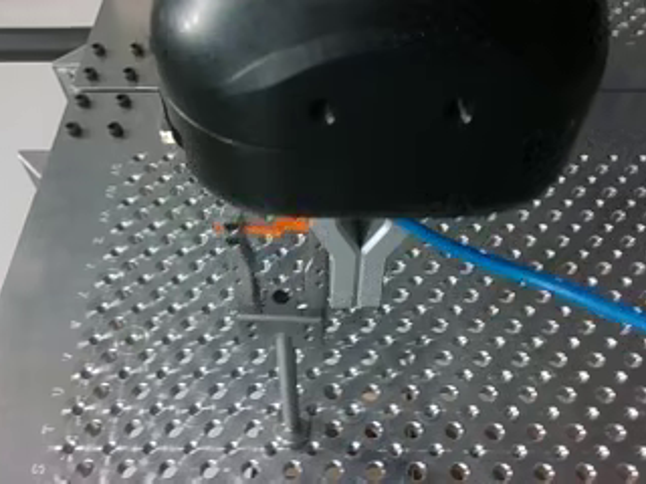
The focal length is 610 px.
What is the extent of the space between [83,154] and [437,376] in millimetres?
277

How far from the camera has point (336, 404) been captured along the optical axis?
0.313 metres

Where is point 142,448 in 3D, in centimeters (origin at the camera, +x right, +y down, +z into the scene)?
(-8.9, 10.2, 29.9)

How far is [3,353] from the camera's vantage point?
0.329 m

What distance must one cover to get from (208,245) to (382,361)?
5.04 inches

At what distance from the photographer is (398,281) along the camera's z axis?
1.175 feet

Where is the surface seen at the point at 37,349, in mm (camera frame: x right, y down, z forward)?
(-155, 59, 331)

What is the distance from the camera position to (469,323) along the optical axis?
34.4 cm

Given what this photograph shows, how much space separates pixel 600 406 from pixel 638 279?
88 millimetres

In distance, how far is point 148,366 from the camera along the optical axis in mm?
325

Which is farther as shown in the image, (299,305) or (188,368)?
(188,368)

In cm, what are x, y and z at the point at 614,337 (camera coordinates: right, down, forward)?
(15.9, 5.2, 33.8)

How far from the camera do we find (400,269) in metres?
0.367

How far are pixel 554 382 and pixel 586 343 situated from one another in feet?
0.104

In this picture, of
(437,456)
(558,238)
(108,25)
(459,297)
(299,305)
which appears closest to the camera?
(299,305)

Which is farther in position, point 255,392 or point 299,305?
point 255,392

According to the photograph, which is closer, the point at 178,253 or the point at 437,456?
the point at 437,456

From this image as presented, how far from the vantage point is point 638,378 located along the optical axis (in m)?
0.323

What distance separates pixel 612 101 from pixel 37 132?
437 mm

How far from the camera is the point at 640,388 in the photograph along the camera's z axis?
0.320m

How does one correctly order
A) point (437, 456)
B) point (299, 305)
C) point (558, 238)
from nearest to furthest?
1. point (299, 305)
2. point (437, 456)
3. point (558, 238)

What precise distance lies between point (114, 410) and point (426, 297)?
0.592 ft

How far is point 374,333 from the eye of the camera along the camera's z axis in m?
0.338
